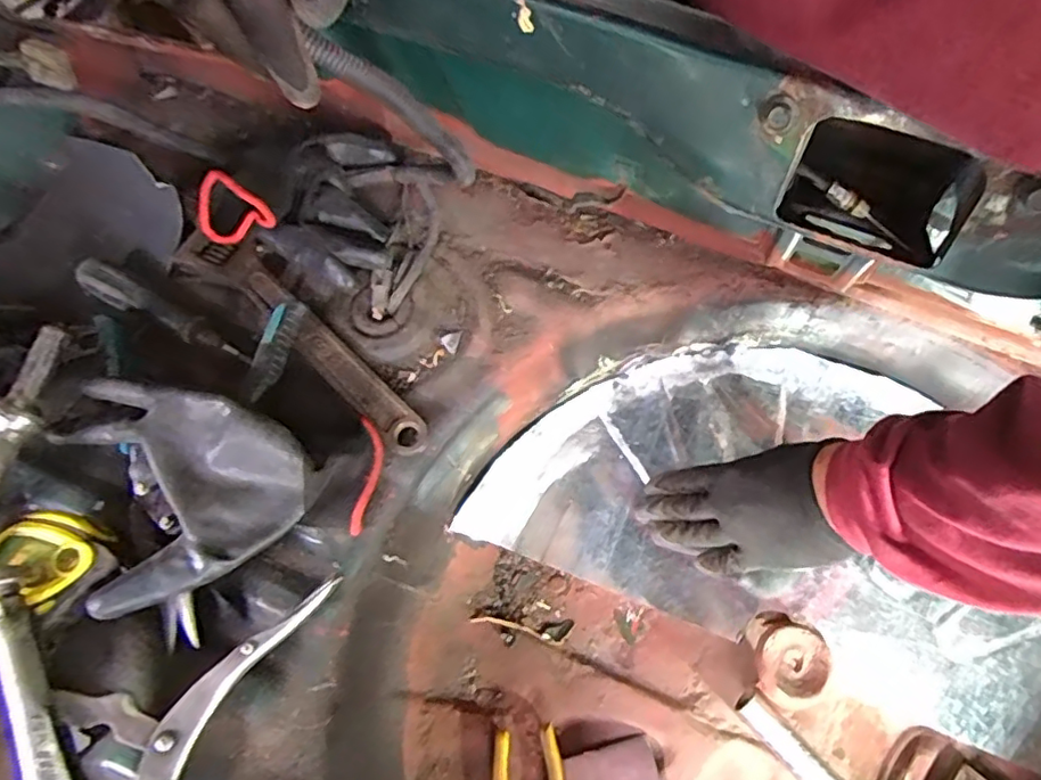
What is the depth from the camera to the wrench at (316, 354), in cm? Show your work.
Edge pixels: (191, 235), (427, 437)
Actual size parallel to the image plane ~ 22.7 cm
Size in pixels = sqrt((427 - 191)**2 + (437 - 235)**2) = 311 px
Focal length ~ 640 px
Depth = focal length * actual size / size in pixels = 640 * 22.7 / 311 = 46.7 cm
